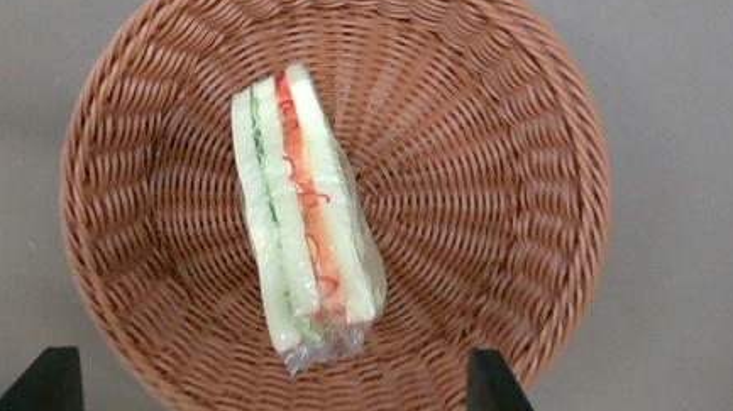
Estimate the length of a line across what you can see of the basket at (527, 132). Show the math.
Actual size ≈ 29.1 cm
Opposite edges: (116, 349), (554, 37)
Apparent size = √((554 - 116)² + (349 - 37)²) = 538 px
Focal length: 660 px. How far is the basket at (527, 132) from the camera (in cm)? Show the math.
Distance = focal length · actual size / apparent size = 660 · 29.1 / 538 = 35.7 cm
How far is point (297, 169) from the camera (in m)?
0.32
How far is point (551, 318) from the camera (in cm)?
35.4
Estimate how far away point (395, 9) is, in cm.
36.7
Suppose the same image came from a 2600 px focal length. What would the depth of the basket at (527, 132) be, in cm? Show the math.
Distance = focal length · actual size / apparent size = 2600 · 29.1 / 538 = 140.6 cm
